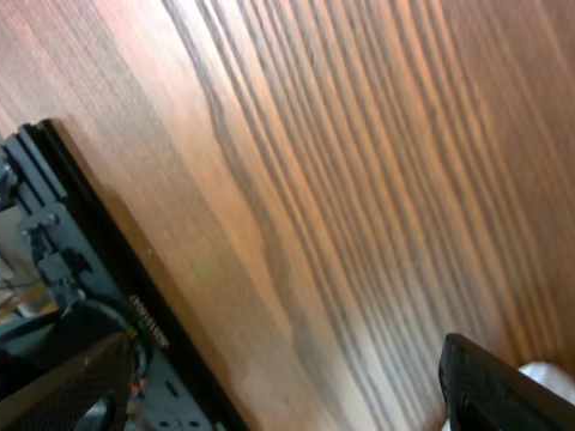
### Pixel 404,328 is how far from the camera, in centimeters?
Estimated at 21.2 cm.

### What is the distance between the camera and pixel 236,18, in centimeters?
It's 17.8 cm away.

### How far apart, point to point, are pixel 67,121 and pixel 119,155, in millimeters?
About 43 mm apart.

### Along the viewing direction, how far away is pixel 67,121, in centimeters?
24.9 cm.

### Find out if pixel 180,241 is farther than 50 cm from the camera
No

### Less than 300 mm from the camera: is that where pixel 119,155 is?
Yes

